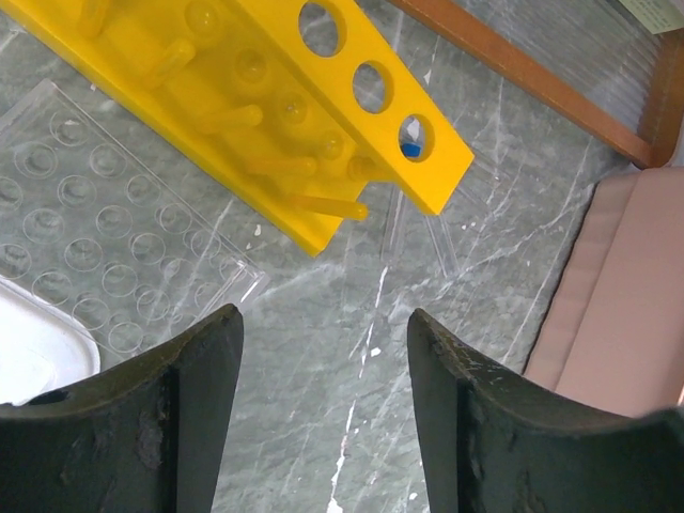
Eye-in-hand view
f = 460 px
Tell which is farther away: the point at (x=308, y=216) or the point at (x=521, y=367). The point at (x=521, y=367).
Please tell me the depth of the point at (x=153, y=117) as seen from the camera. 22 centimetres.
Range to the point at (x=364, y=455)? 35 centimetres.
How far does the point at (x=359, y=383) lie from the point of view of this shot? 33 centimetres.
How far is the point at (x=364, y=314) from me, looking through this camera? 33 centimetres.
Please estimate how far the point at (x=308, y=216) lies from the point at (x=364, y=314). 9 centimetres.
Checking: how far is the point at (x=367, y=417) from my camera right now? 34 centimetres.
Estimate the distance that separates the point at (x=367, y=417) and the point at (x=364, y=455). 3 centimetres.
